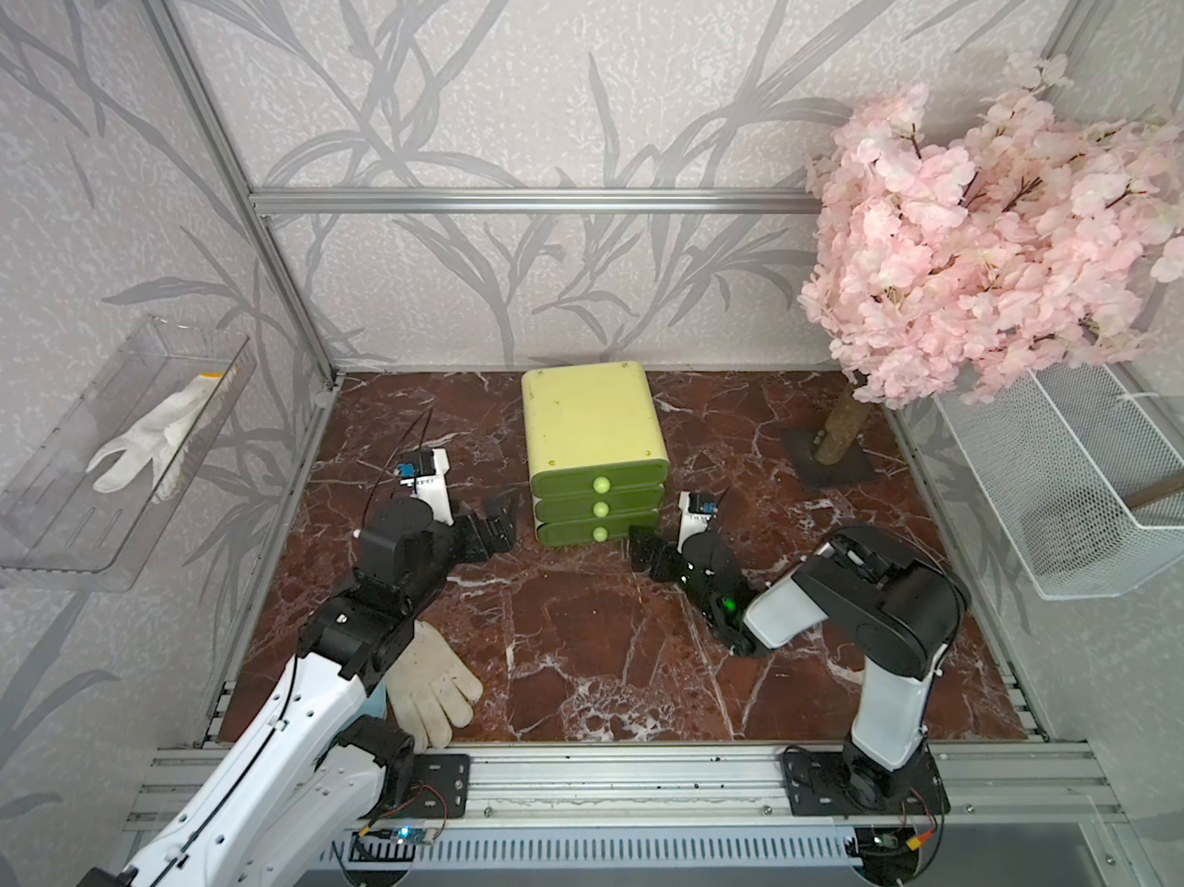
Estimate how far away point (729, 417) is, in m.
1.157
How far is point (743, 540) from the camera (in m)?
0.982
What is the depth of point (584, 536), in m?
0.944
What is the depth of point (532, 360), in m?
1.261
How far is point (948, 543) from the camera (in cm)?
102.2
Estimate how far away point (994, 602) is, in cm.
95.4
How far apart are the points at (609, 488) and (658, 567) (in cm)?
14.7
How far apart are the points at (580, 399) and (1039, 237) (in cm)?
58.1
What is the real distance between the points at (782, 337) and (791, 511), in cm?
39.8
